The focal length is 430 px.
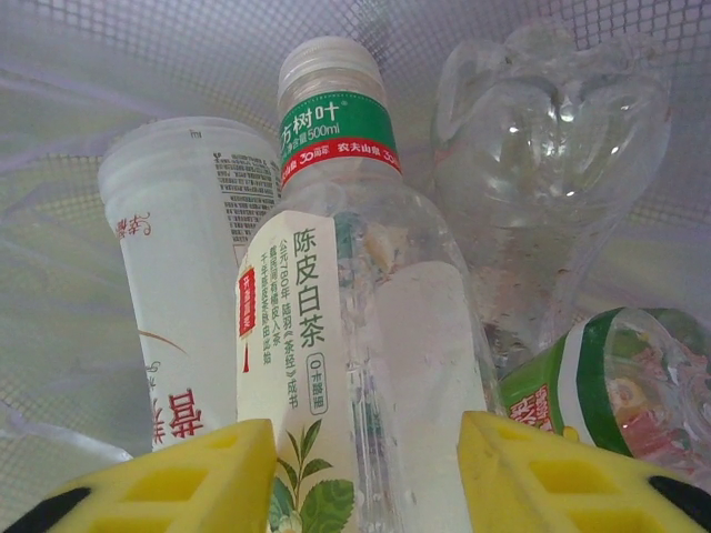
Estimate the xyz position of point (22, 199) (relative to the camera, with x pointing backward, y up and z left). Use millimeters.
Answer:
(-320, 51, 251)

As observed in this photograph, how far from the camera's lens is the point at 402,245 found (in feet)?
0.364

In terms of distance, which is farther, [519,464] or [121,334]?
[121,334]

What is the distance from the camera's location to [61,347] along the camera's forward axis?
0.298 m

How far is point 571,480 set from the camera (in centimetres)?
7.1

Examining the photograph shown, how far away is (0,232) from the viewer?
314 millimetres

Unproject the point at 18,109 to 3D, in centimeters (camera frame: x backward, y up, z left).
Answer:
(-33.4, 12.3, 26.6)

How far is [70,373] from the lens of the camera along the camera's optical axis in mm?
295

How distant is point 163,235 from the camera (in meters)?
0.142

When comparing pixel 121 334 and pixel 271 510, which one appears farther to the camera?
pixel 121 334

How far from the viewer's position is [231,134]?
151 millimetres

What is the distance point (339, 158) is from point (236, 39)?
0.265 m

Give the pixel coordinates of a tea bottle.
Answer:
(346,333)

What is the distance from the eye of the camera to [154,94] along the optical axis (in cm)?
34.0

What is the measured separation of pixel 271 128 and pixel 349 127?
0.710 ft

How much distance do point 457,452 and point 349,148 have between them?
92 millimetres

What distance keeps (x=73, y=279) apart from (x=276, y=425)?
28.6cm

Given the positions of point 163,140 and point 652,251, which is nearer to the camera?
point 163,140
